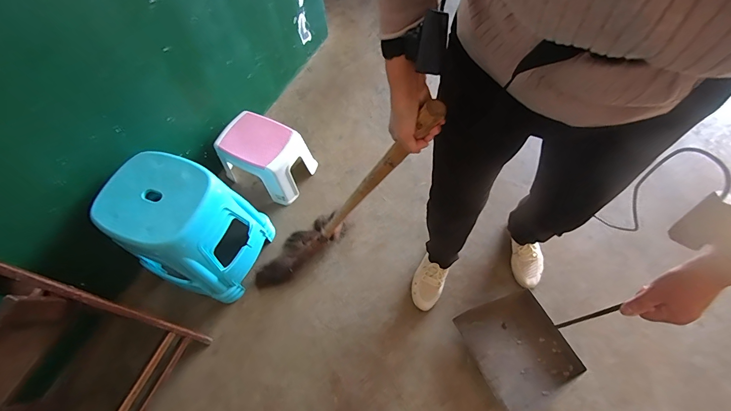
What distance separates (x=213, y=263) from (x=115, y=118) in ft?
1.54

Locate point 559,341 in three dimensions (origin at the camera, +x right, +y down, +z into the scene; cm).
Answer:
(56.1, 39.3, 99.1)

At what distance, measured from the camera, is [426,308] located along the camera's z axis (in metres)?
1.10

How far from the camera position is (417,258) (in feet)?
3.88

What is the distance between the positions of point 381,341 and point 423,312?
0.531 ft

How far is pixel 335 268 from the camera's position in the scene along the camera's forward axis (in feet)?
3.90

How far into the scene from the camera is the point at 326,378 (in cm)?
102.2

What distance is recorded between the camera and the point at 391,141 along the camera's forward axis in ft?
4.67

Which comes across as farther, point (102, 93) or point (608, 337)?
point (608, 337)

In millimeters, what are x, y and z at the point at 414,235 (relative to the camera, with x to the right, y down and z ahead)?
(176, 109, 1225)

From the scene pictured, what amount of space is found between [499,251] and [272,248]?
79.9cm

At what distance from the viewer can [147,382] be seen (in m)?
0.92

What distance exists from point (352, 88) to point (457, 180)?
1056 millimetres

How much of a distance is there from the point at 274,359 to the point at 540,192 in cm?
88.5

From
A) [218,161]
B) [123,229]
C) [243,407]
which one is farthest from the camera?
[218,161]

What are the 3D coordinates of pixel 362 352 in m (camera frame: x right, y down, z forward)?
(-0.010, 0.452, 1.051)

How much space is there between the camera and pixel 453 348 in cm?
106.2

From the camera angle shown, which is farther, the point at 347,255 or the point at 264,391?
the point at 347,255

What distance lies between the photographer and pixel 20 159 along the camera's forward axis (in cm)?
78.8

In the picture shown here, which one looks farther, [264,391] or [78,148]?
[264,391]

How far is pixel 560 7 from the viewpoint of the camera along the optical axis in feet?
0.78

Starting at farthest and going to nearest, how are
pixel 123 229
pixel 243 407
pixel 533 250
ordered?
pixel 533 250, pixel 243 407, pixel 123 229

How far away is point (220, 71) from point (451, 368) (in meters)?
1.23
